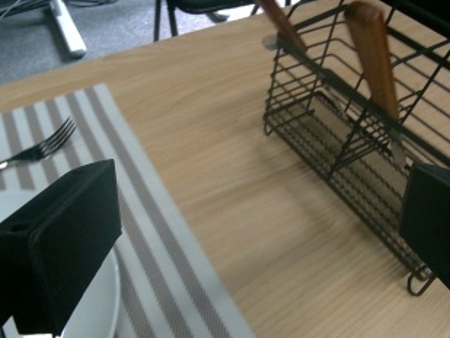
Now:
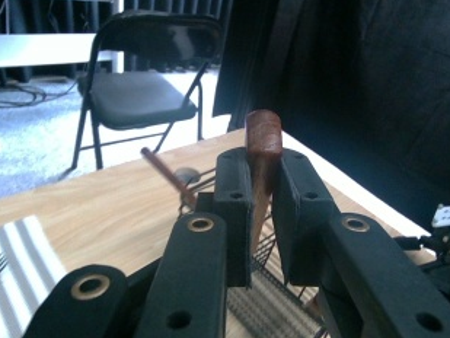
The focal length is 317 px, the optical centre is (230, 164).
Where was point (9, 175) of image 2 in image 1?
hidden
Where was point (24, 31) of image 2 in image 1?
out of view
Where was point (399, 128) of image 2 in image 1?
out of view
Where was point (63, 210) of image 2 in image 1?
[134, 78]
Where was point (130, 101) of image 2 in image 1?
out of view
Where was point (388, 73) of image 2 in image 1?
out of view
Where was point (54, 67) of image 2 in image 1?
out of view
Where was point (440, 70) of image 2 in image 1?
out of view
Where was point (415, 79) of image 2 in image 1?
out of view
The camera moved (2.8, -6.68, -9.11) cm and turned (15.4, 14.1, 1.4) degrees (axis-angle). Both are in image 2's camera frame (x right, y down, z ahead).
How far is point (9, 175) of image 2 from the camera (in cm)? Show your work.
Same point in image 1: hidden, so can't triangulate
Estimated depth: about 133.9 cm
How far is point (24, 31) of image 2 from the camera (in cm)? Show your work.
Same point in image 1: out of view, so can't triangulate
Estimated depth: about 172.3 cm
